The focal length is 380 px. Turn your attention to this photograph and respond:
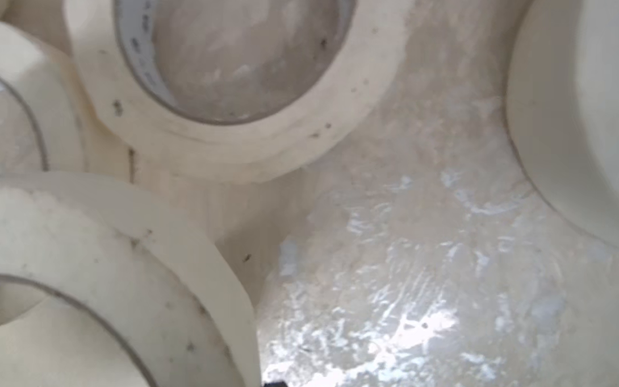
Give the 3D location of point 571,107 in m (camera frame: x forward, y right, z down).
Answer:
(0.134, 0.073, -0.023)

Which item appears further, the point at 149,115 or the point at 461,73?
the point at 461,73

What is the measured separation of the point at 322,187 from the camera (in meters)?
0.17

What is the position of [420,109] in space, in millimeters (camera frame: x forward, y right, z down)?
(165, 40, -30)

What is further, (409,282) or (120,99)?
(409,282)

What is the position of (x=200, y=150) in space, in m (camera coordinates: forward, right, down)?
(0.126, -0.038, -0.014)

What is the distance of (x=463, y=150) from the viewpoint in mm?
167

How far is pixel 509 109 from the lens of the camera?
0.16 meters

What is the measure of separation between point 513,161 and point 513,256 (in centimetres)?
3.4

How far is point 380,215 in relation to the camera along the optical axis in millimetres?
167

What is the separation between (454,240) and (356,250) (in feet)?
0.12

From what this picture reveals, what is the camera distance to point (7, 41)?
0.393 ft

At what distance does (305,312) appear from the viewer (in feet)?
0.55

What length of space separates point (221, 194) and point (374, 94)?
0.241ft

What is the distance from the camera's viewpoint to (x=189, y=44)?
0.520 ft

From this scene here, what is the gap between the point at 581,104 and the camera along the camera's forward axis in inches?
5.15

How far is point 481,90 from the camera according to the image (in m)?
0.17

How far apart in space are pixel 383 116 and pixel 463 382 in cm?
10.5

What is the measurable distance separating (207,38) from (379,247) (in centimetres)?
10.9

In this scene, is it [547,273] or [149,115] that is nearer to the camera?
[149,115]
